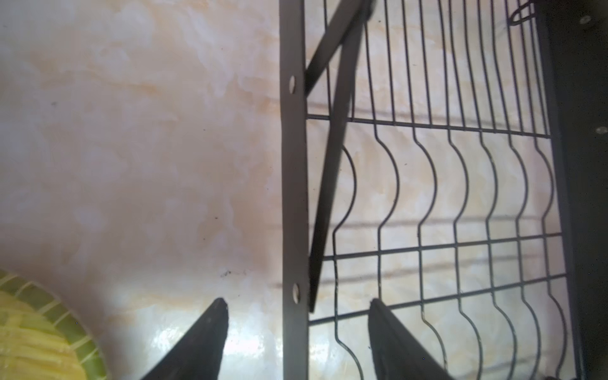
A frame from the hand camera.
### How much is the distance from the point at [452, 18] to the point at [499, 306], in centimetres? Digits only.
26.7

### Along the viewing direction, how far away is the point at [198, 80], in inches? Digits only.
6.0

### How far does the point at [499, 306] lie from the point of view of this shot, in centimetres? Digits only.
20.0

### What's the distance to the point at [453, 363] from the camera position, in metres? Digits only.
0.186

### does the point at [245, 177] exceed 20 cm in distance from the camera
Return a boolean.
false

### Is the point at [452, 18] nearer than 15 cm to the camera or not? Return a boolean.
false

